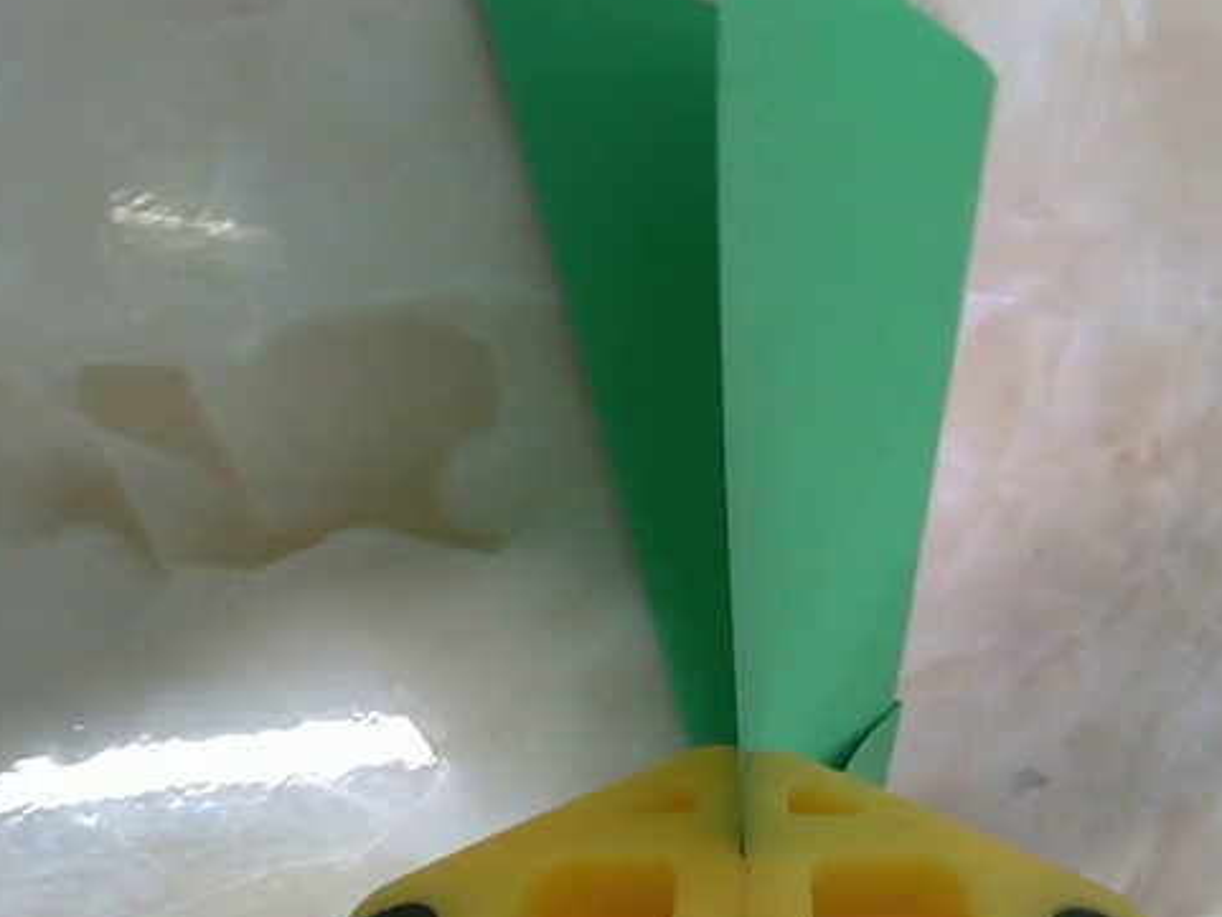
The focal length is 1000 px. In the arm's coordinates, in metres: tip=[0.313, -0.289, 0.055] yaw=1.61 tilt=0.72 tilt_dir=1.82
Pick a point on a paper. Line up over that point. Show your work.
Paper: at (758, 158)
Spot straight below the gripper: (533, 635)
Gap right in the image ~ 0.033 m
Gap up in the image ~ 0.056 m
Image right, in the arm's axes = (cos(yaw), sin(yaw)) = (cos(1.61), sin(1.61)) = (-0.039, 0.999)
Image up, in the arm's axes = (-sin(yaw), cos(yaw)) = (-0.999, -0.039)
Move = gap right * image right + gap up * image up = 0.033 * (-0.039, 0.999) + 0.056 * (-0.999, -0.039) = (-0.057, 0.031) m
Target = tip + move = (0.313, -0.289) + (-0.057, 0.031) = (0.256, -0.258) m
Length of the move = sqrt((-0.057)**2 + 0.031**2) = 0.065 m
Lined up before the move (within 0.02 m)? 0.065 >= 0.02, so no
